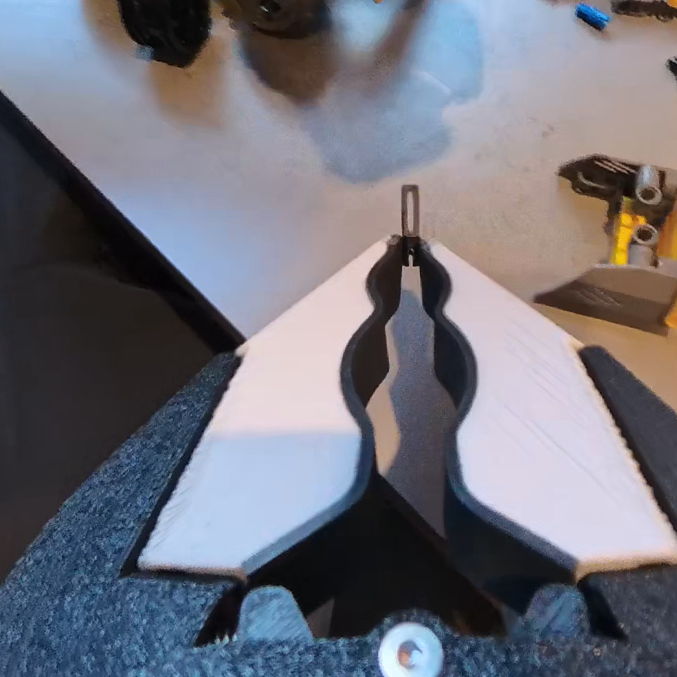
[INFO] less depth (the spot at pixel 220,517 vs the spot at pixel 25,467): the spot at pixel 220,517
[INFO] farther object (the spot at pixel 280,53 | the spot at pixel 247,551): the spot at pixel 280,53
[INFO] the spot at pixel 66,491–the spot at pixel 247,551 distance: 209 millimeters
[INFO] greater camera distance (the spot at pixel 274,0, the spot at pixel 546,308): the spot at pixel 274,0
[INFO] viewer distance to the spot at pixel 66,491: 250 millimeters
